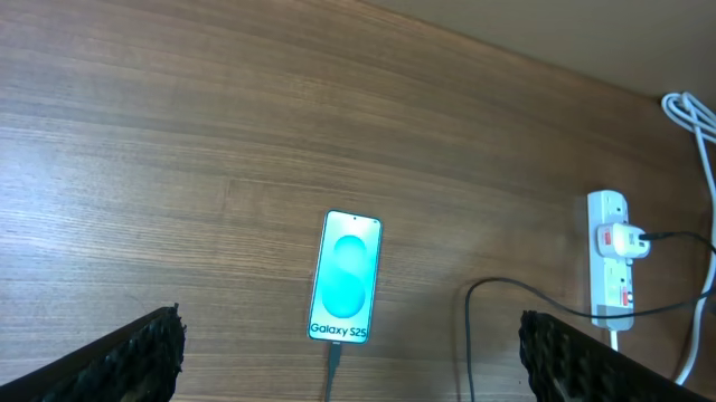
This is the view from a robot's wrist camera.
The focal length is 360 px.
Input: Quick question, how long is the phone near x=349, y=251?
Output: Roughly 14.5 cm at its longest.
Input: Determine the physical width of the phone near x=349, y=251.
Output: roughly 7.2 cm
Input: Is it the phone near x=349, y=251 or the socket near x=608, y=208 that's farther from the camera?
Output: My answer is the socket.
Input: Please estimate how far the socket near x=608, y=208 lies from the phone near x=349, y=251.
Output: 41.5 cm or so.
